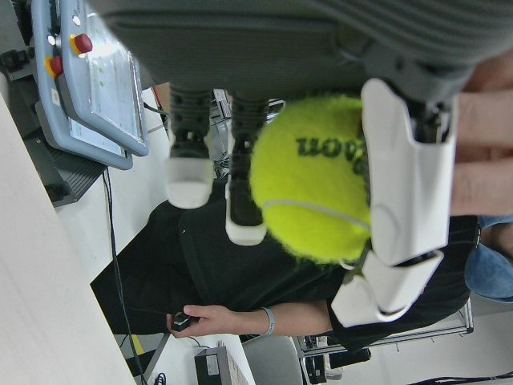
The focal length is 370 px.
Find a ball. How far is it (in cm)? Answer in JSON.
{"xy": [309, 174], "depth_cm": 12.6}
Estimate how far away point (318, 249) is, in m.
0.14
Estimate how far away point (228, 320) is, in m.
0.90
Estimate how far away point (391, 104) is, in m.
0.09
